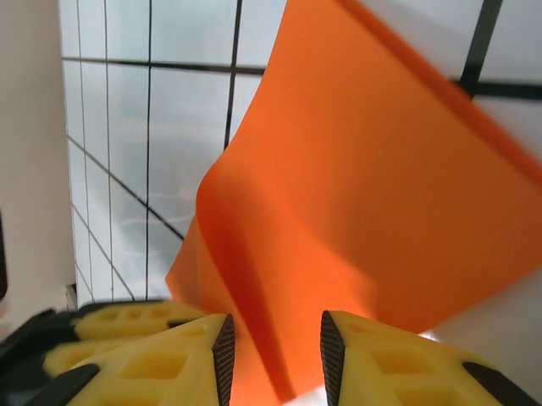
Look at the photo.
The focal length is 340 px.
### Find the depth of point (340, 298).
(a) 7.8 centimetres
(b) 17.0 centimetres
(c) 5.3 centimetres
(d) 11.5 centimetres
(d)

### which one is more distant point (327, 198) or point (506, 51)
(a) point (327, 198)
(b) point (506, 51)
(a)

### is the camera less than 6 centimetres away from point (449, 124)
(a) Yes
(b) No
(b)

